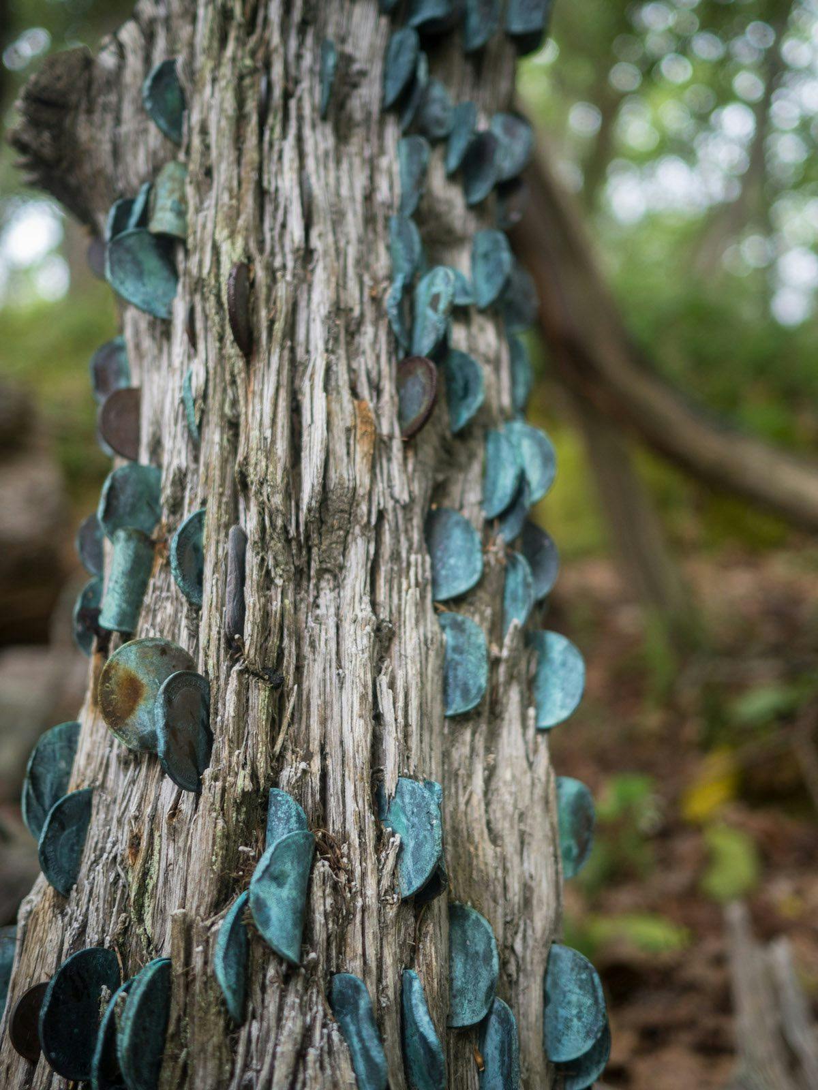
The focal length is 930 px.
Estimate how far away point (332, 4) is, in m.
0.293
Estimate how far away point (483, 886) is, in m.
0.246
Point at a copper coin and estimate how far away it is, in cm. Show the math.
Position in the image: (240, 308)
Endpoints: (237, 264), (245, 359)
Size in pixels = sqrt((245 - 237)**2 + (359 - 264)**2) = 95 px
Real size ~ 2.6 cm
Depth = focal length * real size / size in pixels = 930 * 2.6 / 95 = 25.5 cm
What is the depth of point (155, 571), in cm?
25.8
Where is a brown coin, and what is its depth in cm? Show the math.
Position in the image: (27, 1022)
Endpoints: (23, 1056), (35, 984)
Size in pixels = sqrt((35 - 23)**2 + (1056 - 984)**2) = 73 px
Real size ~ 1.8 cm
Depth = focal length * real size / size in pixels = 930 * 1.8 / 73 = 22.9 cm
